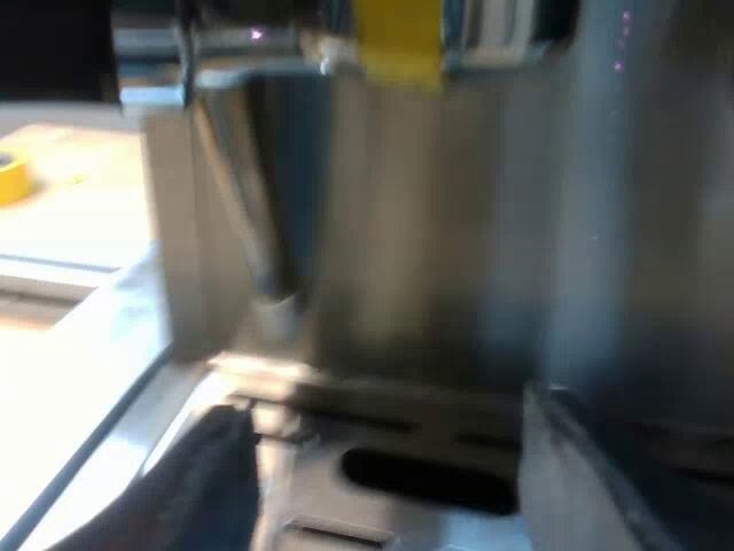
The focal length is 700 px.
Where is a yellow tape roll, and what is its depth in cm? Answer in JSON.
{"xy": [12, 178], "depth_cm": 50.2}
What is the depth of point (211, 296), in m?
0.261
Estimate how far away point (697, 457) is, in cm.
22.0
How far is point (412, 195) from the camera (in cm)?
22.0
